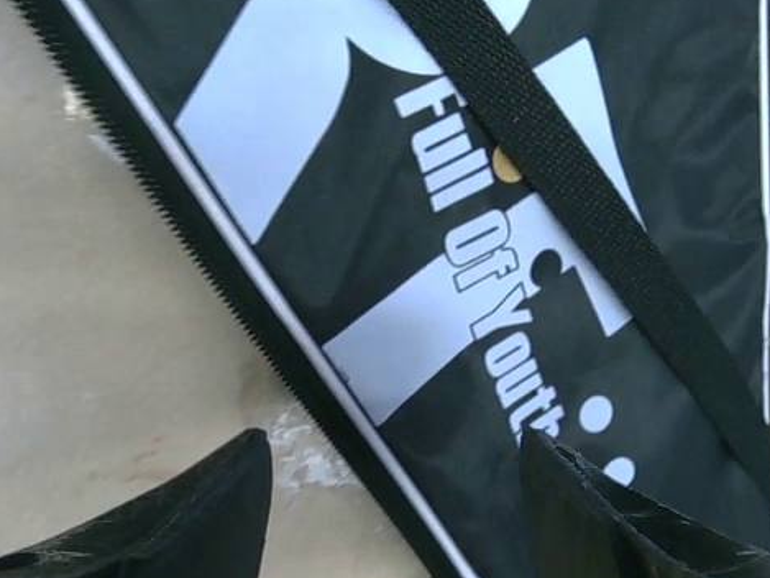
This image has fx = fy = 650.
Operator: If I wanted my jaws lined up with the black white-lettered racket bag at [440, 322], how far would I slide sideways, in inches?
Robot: right: 0.5
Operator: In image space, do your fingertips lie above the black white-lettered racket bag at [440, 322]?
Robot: no
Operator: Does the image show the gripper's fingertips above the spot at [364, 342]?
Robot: no
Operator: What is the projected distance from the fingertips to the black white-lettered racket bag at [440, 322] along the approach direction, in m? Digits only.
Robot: 0.039
